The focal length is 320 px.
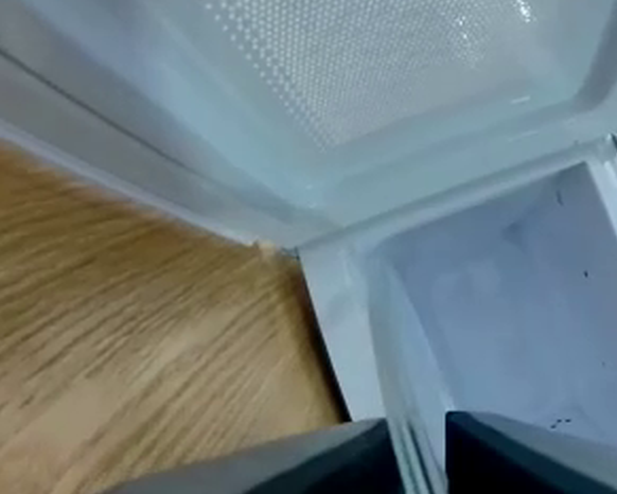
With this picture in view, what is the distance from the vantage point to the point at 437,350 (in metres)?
0.415

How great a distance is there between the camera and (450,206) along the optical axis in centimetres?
18.6

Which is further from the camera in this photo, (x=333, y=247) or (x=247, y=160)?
(x=333, y=247)

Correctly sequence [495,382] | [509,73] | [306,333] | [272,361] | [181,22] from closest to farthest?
1. [181,22]
2. [509,73]
3. [272,361]
4. [306,333]
5. [495,382]

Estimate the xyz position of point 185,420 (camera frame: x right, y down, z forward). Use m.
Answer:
(-0.053, 0.067, 0.124)

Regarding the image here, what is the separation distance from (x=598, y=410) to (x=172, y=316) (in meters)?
0.431

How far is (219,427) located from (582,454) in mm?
138

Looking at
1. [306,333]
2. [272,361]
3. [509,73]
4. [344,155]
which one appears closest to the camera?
[509,73]

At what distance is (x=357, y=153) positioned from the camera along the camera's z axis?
14.6cm

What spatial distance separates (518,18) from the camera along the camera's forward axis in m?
0.079

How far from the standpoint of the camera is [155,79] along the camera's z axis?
0.091 metres

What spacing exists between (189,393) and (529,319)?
41.4 centimetres

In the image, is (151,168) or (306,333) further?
(306,333)

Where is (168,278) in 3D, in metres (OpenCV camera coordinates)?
(-0.063, 0.014, 0.148)

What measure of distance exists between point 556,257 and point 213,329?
13.18 inches

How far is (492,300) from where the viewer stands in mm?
386

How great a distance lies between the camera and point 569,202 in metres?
0.190

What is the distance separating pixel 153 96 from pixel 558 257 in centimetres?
36.0

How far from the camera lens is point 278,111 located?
0.118 metres

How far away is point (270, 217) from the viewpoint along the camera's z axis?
0.551ft

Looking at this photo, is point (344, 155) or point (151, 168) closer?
point (151, 168)

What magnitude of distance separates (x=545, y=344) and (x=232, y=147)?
439 millimetres

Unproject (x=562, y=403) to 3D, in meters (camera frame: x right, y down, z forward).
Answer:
(0.327, 0.220, 0.307)
